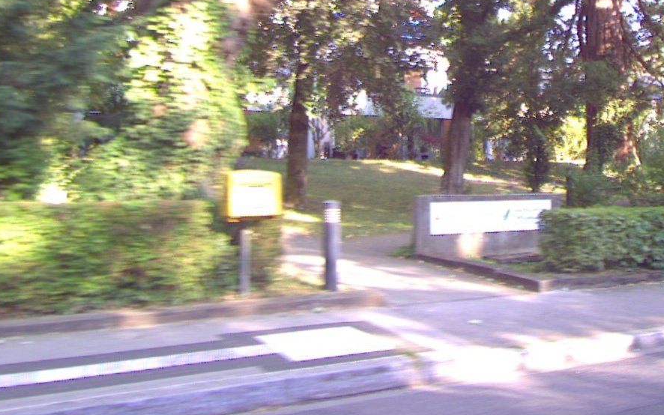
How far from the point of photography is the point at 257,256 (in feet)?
26.6

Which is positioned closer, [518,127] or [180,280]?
[180,280]

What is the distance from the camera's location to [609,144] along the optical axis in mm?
27366

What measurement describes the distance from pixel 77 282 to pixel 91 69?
92.3 inches

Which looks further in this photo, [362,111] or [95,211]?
[362,111]

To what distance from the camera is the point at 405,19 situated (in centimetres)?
1756

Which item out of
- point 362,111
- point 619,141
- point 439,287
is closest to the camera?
point 439,287

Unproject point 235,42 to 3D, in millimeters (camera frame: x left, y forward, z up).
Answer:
(1143, 8963, 1922)

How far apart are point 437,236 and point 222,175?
214 inches

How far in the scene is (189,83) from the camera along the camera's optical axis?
8.54 m

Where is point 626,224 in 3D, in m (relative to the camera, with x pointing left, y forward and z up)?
(-3.97, 9.64, -0.23)

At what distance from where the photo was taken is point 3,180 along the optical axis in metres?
8.26

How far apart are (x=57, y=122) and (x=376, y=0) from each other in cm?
942

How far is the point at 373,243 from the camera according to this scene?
13.2 meters

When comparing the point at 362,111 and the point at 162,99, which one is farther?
the point at 362,111

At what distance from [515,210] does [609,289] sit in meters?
3.90

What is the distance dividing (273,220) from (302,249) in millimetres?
4358

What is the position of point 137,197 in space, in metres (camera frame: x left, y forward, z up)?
(2.12, 8.42, 0.12)

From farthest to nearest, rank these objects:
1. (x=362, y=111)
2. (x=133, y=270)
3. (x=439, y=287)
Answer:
(x=362, y=111) > (x=439, y=287) > (x=133, y=270)

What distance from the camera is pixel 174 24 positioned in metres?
8.44

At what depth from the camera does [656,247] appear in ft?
32.8

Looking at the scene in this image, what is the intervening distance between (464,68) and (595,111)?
11.8 metres

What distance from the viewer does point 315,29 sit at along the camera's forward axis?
697 inches
